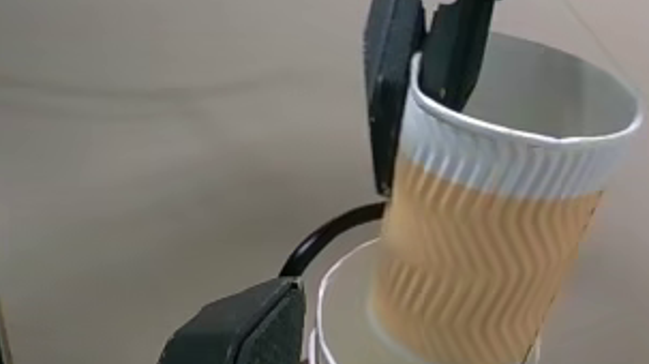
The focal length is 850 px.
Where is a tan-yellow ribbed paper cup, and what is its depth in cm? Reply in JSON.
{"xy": [502, 178], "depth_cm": 20.2}
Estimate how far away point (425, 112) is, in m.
0.205
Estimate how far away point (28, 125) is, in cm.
41.0
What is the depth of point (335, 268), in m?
0.257
